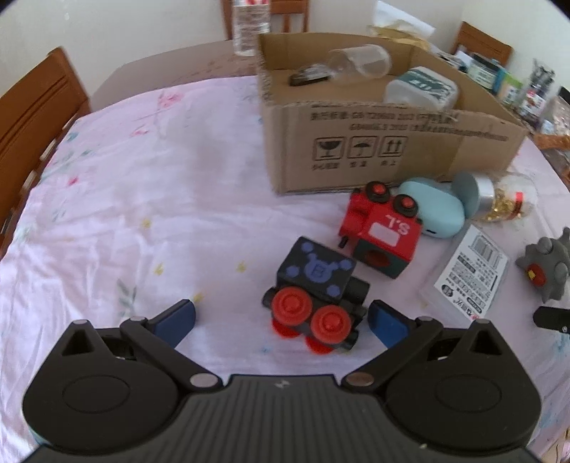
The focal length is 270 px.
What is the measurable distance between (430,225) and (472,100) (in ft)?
0.67

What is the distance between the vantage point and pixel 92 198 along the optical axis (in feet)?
0.65

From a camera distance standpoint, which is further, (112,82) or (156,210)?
(112,82)

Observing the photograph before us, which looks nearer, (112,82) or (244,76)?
(244,76)

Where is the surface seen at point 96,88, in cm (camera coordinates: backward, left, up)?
(-94.5, 94.9, 77.5)

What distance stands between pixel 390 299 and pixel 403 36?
0.56 metres

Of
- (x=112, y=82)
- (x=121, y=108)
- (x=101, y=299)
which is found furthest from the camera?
(x=112, y=82)

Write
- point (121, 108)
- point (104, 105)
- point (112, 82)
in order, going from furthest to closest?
1. point (112, 82)
2. point (104, 105)
3. point (121, 108)

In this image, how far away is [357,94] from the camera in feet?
0.92

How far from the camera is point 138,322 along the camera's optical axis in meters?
0.09

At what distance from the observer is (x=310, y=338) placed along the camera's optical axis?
0.438 ft

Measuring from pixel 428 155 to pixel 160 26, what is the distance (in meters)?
1.28

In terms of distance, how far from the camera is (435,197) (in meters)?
0.17

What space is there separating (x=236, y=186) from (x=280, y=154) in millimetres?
53

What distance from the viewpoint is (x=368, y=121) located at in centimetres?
14.8

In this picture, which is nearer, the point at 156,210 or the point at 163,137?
the point at 156,210

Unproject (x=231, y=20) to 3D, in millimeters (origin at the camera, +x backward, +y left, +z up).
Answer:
(-831, 213, 934)

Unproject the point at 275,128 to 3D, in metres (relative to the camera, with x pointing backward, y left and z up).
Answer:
(-0.146, 0.003, 0.065)

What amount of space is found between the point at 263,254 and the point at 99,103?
16.72 inches

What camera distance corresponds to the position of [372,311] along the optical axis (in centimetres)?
13.0

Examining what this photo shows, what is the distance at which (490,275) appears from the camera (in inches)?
5.83

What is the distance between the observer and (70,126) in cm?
29.2

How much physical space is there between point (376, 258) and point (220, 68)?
1.308 ft
